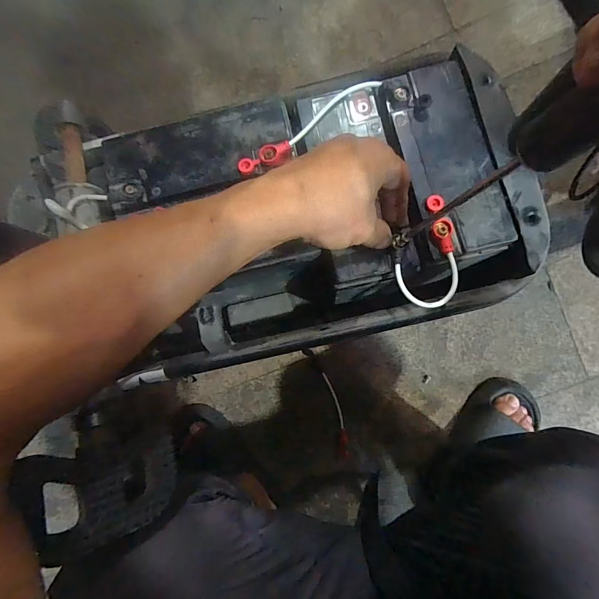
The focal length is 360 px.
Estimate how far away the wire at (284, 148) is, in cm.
32.0
